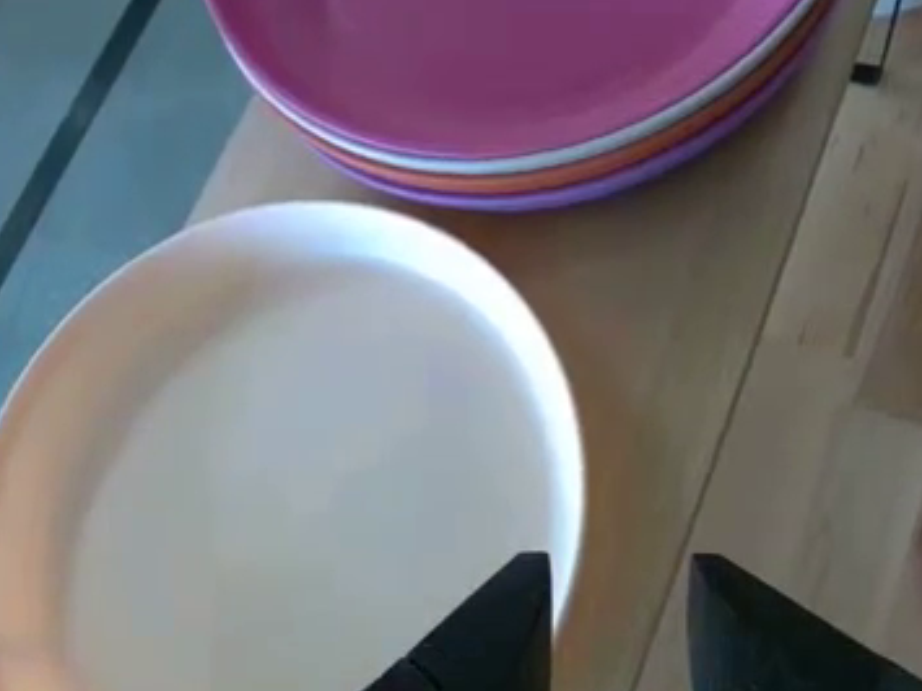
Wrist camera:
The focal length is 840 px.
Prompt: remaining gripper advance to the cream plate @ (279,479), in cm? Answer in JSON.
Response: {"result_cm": 13.6}

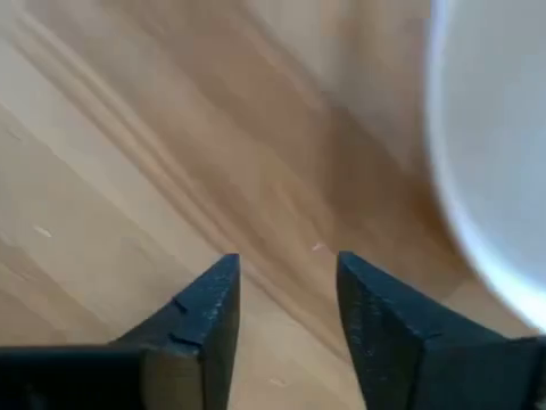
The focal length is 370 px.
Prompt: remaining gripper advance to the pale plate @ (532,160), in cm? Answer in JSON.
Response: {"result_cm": 2.7}

